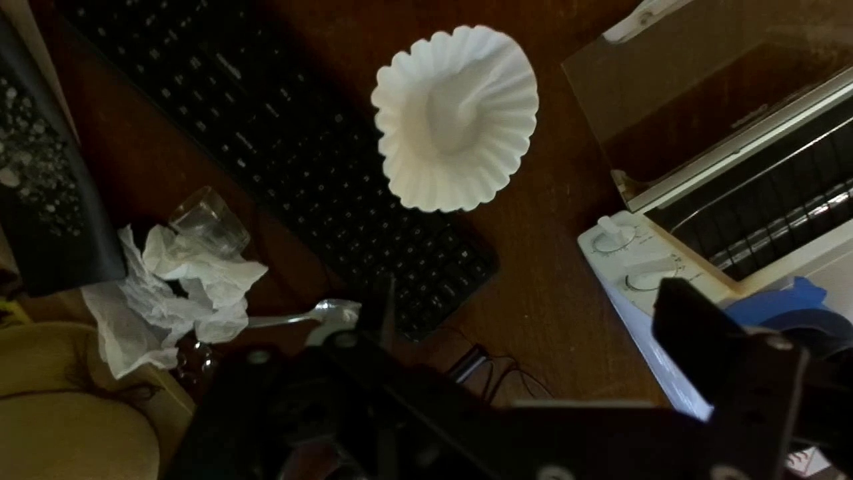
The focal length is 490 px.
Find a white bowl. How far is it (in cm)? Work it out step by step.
Position in the image: (454, 97)
Endpoints: (445, 32), (471, 209)
Span in pixels = √((471 - 445)² + (209 - 32)²) = 179 px
Real span ≈ 16.0 cm
Depth = focal length · real span / span in pixels = 490 · 16.0 / 179 = 43.8 cm
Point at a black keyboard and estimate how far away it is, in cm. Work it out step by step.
Position in the image: (211, 62)
Endpoints: (235, 179), (326, 84)
Span in pixels = √((326 - 235)² + (179 - 84)²) = 132 px
Real span ≈ 12.5 cm
Depth = focal length · real span / span in pixels = 490 · 12.5 / 132 = 46.4 cm
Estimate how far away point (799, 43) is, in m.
0.480
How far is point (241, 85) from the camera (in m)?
0.440
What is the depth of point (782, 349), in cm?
11.3
